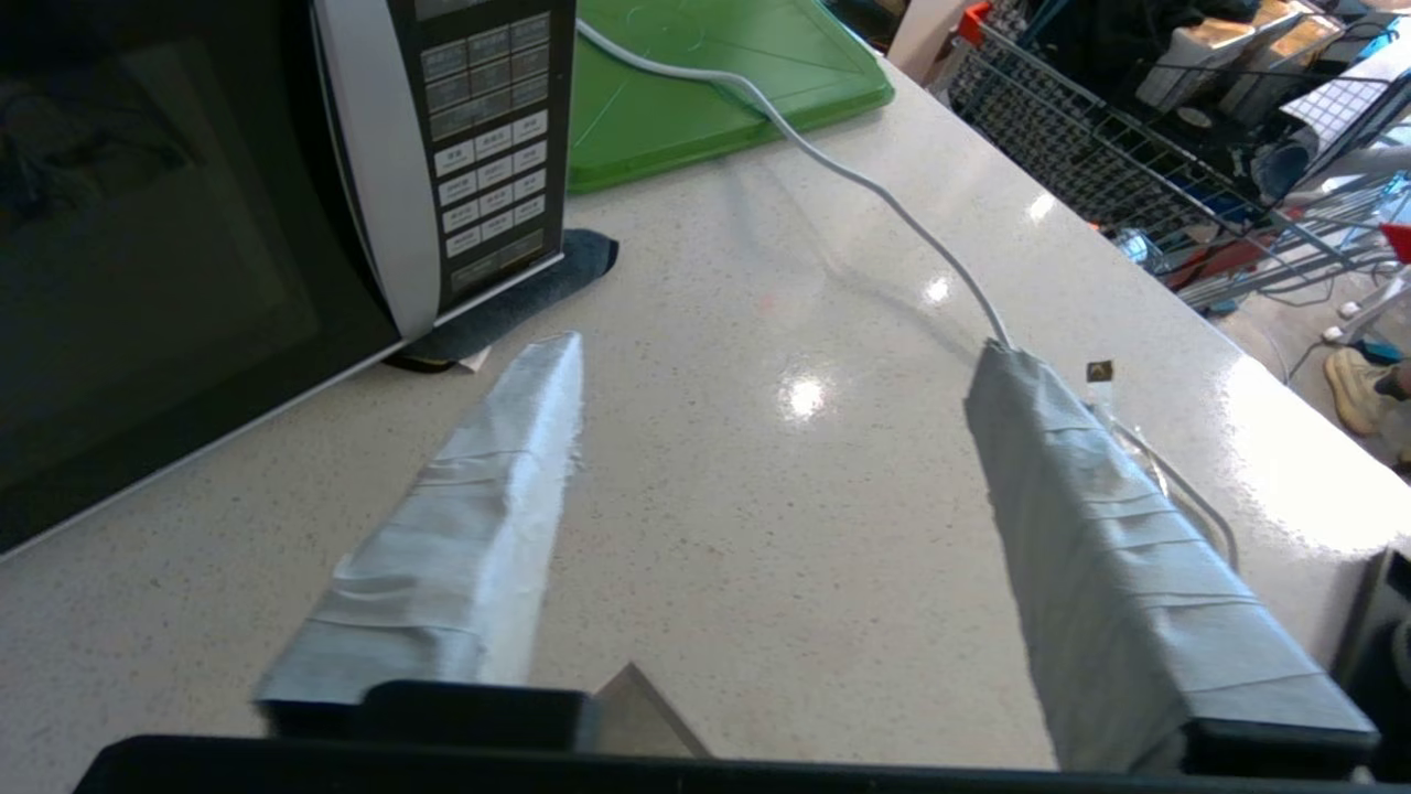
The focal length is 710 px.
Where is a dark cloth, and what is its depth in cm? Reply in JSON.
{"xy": [467, 334], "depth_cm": 46.1}
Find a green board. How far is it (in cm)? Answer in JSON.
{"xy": [654, 122], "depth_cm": 60.0}
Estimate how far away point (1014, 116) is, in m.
1.114
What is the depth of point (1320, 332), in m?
2.176
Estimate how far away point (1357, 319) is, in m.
2.124
